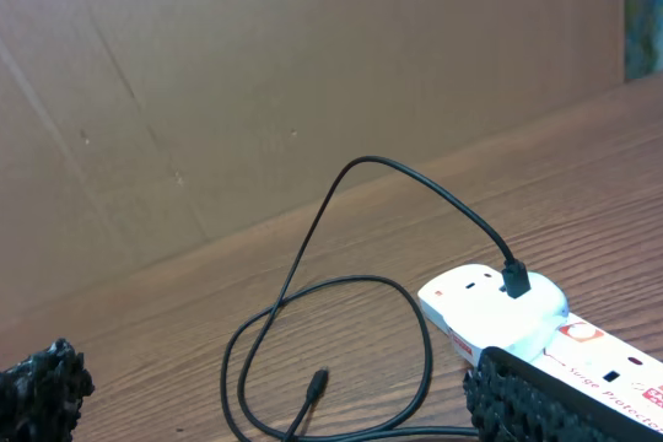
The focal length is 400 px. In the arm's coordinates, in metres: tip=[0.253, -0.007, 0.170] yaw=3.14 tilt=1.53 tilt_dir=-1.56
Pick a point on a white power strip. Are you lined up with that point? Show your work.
White power strip: pixel (599, 366)
Where the gripper would land if lowered straight down: below the image
Offset right in the image: about 0.126 m
Offset up in the image: about 0.090 m
Image right, in the arm's axes = (cos(yaw), sin(yaw)) = (cos(3.14), sin(3.14)) = (-1.000, 0.002)
Image up, in the arm's axes = (-sin(yaw), cos(yaw)) = (-0.002, -1.000)
Move = offset right * image right + offset up * image up = 0.126 * (-1.000, 0.002) + 0.090 * (-0.002, -1.000) = (-0.126, -0.090) m
Target = tip + move = (0.253, -0.007) + (-0.126, -0.090) = (0.127, -0.097) m
Distance to move = sqrt((-0.126)^2 + (-0.090)^2) = 0.155 m
Lined up (within 0.02 m)? 0.155 >= 0.02, so no
